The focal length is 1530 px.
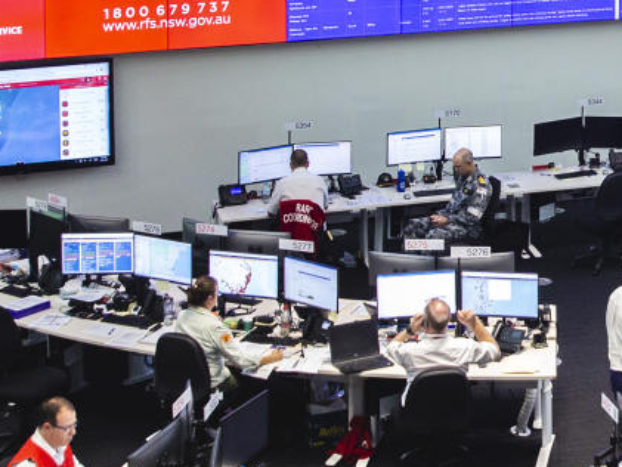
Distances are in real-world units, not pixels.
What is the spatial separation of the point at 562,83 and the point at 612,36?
57 centimetres

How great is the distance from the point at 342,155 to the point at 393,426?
137 inches

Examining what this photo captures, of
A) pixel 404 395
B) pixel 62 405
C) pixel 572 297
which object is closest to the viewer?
pixel 62 405

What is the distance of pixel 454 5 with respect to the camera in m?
11.9

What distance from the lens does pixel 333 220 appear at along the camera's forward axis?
11616 millimetres

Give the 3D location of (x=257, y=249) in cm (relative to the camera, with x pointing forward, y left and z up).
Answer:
(938, 33, -9)

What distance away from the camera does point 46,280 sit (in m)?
9.65

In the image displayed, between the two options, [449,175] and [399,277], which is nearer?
[399,277]

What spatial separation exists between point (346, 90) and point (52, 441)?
5891mm

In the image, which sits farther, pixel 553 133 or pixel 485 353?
pixel 553 133

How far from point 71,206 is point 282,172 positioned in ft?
5.54

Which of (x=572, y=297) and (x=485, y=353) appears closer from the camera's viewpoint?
(x=485, y=353)

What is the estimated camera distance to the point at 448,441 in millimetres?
8327

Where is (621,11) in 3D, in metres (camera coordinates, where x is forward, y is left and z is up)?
(12.25, -2.52, 1.80)

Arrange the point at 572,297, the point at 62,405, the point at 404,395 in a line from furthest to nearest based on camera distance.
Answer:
1. the point at 572,297
2. the point at 404,395
3. the point at 62,405

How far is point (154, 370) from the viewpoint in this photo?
864 centimetres

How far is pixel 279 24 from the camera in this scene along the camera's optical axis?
11.6 meters

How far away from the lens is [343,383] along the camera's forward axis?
8675 millimetres

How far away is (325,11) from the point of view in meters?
11.7

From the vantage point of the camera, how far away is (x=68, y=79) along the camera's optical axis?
11384 millimetres

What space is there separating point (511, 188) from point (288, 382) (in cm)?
369

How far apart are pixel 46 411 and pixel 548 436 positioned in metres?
3.00

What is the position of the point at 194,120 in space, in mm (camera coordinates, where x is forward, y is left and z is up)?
(11843, 906, 877)
